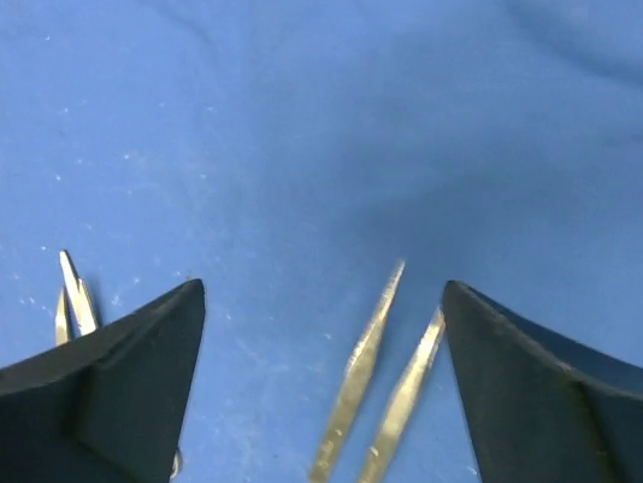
1. I'd like the distance from the camera to pixel column 600, row 475. Answer in centimeters. Reply in plain English.
Pixel column 600, row 475 sits 6.5 cm from the camera.
2. how much deeper in the frame is pixel column 311, row 420 than pixel column 143, row 466
Answer in centimeters. Reply in plain English.
The distance from the camera to pixel column 311, row 420 exceeds that to pixel column 143, row 466 by 13.4 cm.
3. Work out how far pixel column 509, row 213 is from pixel column 600, row 475. Answer in centimeters. Reply in plain English.
The distance separating pixel column 509, row 213 and pixel column 600, row 475 is roughly 13.0 cm.
